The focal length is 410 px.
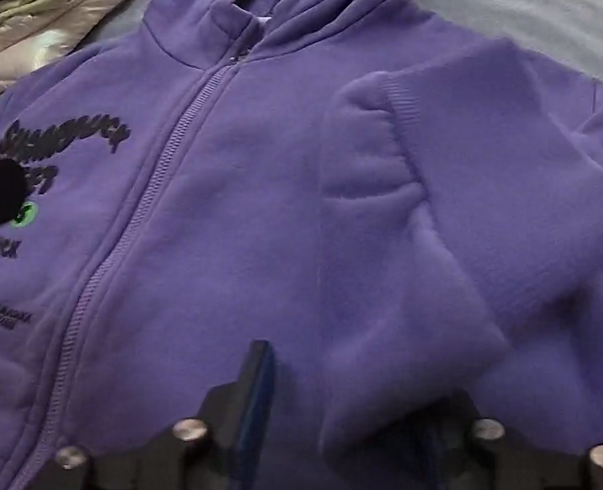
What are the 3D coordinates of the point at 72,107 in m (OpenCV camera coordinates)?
(-0.174, -0.102, 0.261)

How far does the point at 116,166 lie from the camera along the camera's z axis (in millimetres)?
217

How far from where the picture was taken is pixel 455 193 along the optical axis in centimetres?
10.0

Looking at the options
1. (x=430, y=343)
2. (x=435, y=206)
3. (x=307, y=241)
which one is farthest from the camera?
(x=307, y=241)

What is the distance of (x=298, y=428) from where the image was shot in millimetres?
126

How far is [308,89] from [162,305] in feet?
0.454

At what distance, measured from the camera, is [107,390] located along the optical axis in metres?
0.142

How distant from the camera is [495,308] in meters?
0.082

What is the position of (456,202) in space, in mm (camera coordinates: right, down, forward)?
(39, -11, 99)

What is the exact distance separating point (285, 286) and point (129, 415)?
7.9 centimetres

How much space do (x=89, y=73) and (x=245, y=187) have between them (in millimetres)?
203

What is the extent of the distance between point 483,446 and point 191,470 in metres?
0.059

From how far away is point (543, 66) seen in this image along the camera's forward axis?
20.5 centimetres

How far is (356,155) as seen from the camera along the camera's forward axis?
0.390 feet

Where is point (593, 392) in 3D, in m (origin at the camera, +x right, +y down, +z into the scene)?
(0.085, 0.044, 0.092)

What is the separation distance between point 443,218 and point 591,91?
184mm

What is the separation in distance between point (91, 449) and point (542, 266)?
161 millimetres

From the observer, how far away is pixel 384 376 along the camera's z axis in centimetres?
8.5

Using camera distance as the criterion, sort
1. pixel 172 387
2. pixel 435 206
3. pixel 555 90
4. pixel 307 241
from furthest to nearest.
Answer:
pixel 555 90 > pixel 307 241 > pixel 172 387 > pixel 435 206

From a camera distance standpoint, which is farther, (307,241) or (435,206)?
(307,241)

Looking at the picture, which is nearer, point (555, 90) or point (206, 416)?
point (206, 416)

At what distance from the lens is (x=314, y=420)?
0.127m

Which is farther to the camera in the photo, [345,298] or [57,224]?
[57,224]
